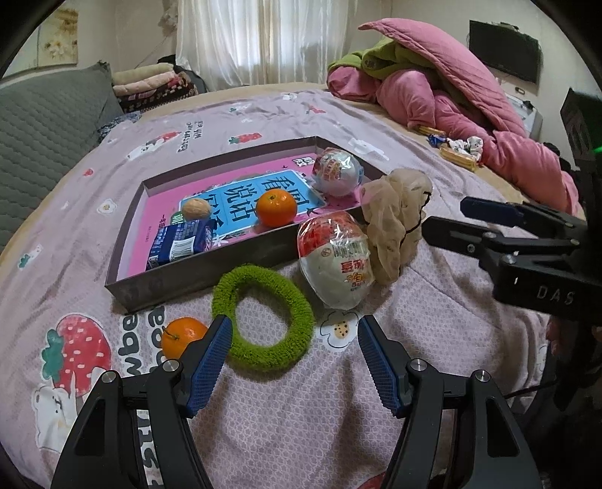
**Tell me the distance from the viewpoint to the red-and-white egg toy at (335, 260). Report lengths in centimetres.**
14.8

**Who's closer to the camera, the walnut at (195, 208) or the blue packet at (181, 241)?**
blue packet

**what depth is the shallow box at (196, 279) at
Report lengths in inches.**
6.9

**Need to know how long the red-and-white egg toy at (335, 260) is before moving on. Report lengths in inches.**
2.8

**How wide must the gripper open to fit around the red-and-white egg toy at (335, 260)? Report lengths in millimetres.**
49

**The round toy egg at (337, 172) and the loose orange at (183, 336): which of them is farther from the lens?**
round toy egg

